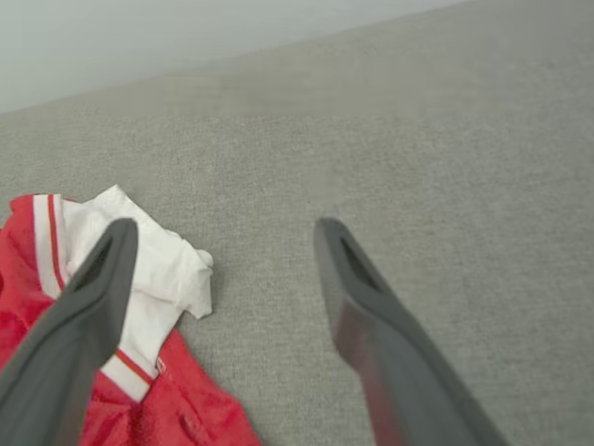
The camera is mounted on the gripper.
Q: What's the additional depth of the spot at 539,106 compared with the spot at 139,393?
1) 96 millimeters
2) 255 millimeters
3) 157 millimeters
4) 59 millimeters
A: 1)
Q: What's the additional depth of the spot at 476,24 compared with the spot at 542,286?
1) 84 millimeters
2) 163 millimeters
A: 2)
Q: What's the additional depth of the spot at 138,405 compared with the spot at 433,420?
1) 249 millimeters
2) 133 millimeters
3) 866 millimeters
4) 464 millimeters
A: 2)
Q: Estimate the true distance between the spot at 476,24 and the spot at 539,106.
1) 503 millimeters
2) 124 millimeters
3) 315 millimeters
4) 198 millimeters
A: 2)
